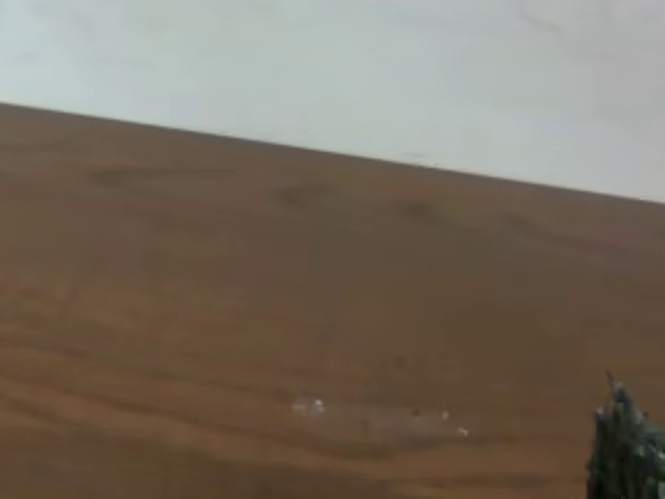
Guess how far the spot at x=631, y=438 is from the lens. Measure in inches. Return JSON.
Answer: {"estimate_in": 3.7}
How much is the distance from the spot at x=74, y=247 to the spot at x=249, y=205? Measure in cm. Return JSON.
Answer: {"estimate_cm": 13.3}
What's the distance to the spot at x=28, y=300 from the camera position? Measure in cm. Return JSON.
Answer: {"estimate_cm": 38.3}
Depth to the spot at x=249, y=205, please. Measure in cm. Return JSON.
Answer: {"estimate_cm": 52.1}
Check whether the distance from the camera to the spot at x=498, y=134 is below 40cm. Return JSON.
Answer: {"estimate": false}
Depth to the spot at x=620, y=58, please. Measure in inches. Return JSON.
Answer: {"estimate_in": 23.5}
